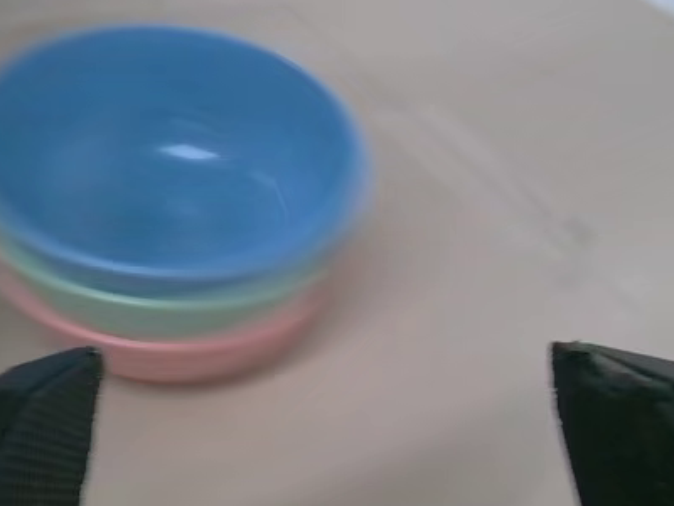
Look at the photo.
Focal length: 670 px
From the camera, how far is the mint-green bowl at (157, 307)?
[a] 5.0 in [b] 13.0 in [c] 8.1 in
[c] 8.1 in
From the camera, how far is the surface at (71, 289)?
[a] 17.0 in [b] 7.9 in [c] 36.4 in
[b] 7.9 in
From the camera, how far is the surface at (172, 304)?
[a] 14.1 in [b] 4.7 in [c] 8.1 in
[c] 8.1 in
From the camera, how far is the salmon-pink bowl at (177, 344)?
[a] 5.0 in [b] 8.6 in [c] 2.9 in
[b] 8.6 in
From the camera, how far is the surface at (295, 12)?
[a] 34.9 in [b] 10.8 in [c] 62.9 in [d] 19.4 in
[d] 19.4 in
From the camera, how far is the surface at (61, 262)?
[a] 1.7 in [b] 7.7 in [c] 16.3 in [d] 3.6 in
[b] 7.7 in
